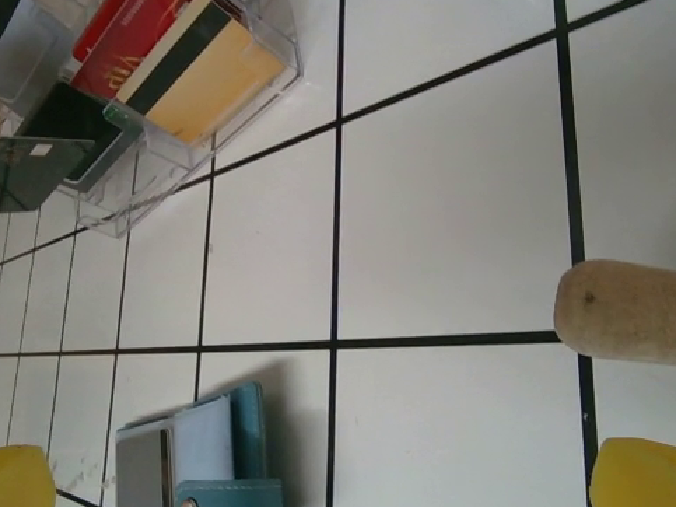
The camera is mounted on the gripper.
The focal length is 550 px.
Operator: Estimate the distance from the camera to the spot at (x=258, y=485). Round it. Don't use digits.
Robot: Twenty-one centimetres
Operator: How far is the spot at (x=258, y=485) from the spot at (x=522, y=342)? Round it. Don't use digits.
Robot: Eleven centimetres
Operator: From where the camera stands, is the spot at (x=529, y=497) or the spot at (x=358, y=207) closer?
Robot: The spot at (x=529, y=497)
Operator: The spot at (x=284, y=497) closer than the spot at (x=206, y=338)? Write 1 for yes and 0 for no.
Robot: 1
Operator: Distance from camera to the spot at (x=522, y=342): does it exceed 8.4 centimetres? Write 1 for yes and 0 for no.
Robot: 1
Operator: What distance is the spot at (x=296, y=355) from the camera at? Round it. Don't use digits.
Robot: Twenty-four centimetres
